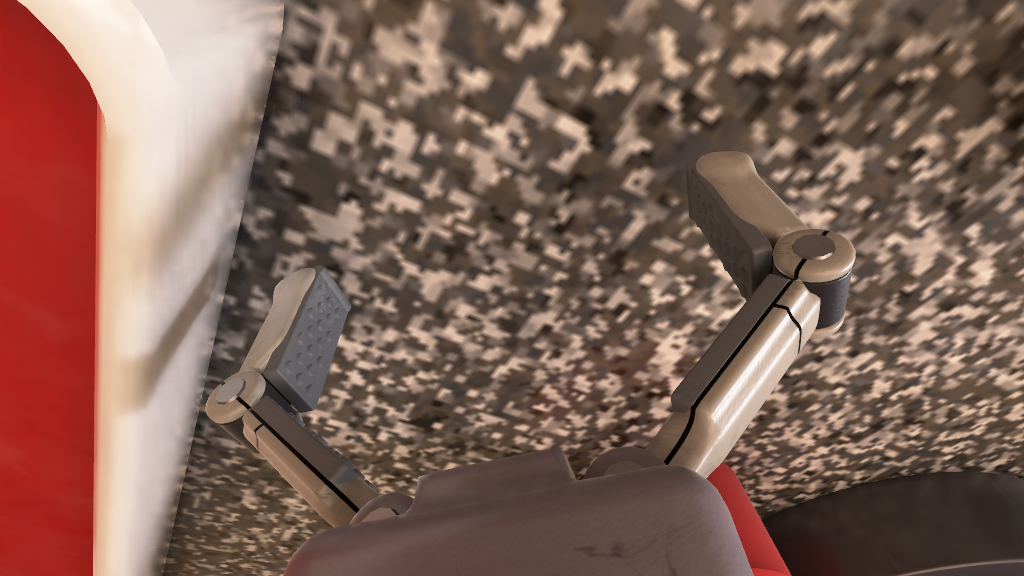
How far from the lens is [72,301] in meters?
0.143

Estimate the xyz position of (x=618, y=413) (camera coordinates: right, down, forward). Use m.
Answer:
(0.047, 0.055, 0.222)

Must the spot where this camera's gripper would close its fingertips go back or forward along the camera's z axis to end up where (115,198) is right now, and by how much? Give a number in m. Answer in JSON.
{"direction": "back", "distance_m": 0.050}

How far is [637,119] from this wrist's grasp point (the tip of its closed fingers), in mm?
49

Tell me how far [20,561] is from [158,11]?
12.37 inches

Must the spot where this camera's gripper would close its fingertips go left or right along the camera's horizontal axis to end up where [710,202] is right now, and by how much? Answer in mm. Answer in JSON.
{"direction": "right", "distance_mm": 44}

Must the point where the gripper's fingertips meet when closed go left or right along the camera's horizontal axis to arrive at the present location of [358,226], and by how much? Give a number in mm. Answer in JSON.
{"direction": "left", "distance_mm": 45}

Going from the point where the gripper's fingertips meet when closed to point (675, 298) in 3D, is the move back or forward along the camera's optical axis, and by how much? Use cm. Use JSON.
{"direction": "forward", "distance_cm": 5.0}

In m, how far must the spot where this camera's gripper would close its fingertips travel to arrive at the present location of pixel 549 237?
0.034

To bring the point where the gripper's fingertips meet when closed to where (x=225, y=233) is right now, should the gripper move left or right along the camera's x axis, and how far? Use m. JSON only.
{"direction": "left", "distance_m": 0.072}

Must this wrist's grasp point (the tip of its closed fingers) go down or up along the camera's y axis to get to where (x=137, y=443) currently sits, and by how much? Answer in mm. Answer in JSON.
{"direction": "down", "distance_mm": 51}

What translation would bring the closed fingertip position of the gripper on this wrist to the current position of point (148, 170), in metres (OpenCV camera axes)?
(-0.053, -0.005, -0.052)

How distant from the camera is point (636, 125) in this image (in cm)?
13.7

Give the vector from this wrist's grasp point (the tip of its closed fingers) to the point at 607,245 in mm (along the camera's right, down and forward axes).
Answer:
(33, -1, 34)

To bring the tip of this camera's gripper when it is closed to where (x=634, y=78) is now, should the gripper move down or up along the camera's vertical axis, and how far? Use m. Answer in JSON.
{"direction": "up", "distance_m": 0.041}

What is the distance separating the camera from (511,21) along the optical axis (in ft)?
0.390

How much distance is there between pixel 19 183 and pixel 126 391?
0.192ft

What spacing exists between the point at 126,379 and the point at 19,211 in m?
0.058

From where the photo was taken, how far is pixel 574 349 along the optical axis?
0.636 feet

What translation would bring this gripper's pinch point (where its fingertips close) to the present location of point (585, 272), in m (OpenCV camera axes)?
(0.027, 0.008, 0.040)
